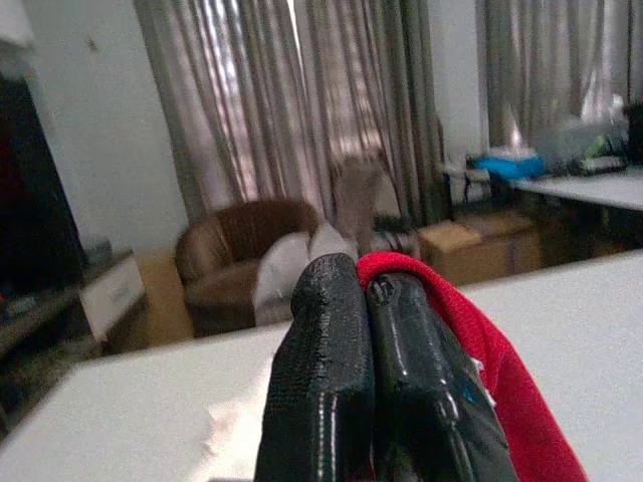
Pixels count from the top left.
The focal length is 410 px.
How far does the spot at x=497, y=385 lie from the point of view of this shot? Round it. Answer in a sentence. In camera coordinates, the spot at x=497, y=385 has a depth of 4 inches.
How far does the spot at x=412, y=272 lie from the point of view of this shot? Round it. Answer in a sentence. In camera coordinates, the spot at x=412, y=272 has a depth of 3 inches.
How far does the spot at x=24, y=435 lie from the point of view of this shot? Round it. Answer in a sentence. In camera coordinates, the spot at x=24, y=435 has a depth of 21 inches.
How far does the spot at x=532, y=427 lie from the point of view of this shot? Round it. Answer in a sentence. In camera coordinates, the spot at x=532, y=427 has a depth of 4 inches.
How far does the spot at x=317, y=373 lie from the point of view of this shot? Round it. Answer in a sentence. In camera coordinates, the spot at x=317, y=373 has a depth of 2 inches.
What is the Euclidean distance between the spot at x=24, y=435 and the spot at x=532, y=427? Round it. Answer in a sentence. The direct distance between the spot at x=24, y=435 and the spot at x=532, y=427 works out to 26 inches.
